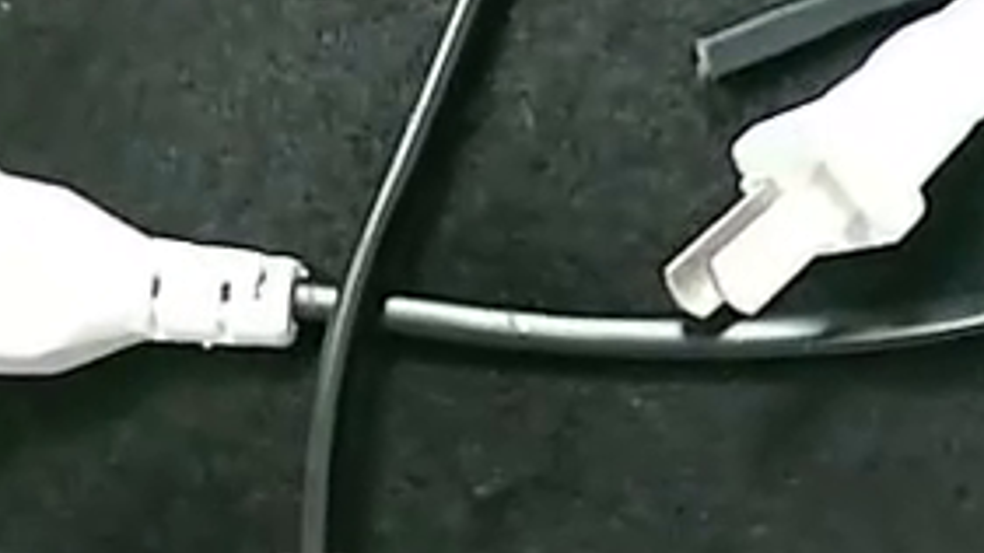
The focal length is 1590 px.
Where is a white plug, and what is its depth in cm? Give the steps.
Pixel: (33, 285)
Edges: (8, 372), (72, 190)
Span in the image = √((72 - 8)² + (372 - 190)²) = 193 px
True span ≈ 2.0 cm
Distance = focal length · true span / span in the image = 1590 · 2.0 / 193 = 16.5 cm
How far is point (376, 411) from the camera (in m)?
0.167
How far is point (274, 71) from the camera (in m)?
0.173
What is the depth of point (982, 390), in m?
0.159
